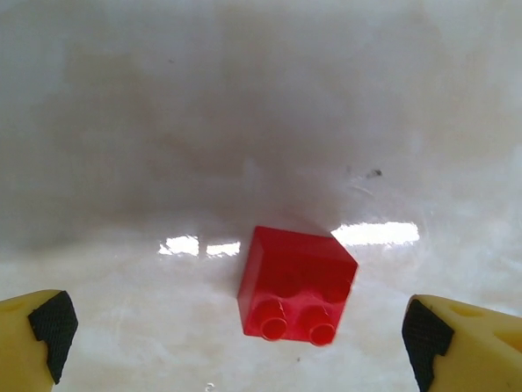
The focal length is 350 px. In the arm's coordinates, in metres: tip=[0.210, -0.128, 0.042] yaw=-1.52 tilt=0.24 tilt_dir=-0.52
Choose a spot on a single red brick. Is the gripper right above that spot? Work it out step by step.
Single red brick: pixel (298, 288)
Spot straight below the gripper: (226, 257)
Error right in the picture ~ 0.021 m
Error up in the picture ~ -0.002 m
Picture right, in the arm's axes = (cos(yaw), sin(yaw)) = (cos(-1.52), sin(-1.52)) = (0.051, -0.999)
Picture up, in the arm's axes = (-sin(yaw), cos(yaw)) = (0.999, 0.051)
Move = error right * picture right + error up * picture up = 0.021 * (0.051, -0.999) + (-0.002) * (0.999, 0.051) = (-0.001, -0.021) m
Target = tip + move = (0.210, -0.128) + (-0.001, -0.021) = (0.209, -0.149) m
Length of the move = sqrt((-0.001)**2 + (-0.021)**2) = 0.021 m
Lined up (within 0.02 m)? 0.021 >= 0.02, so no
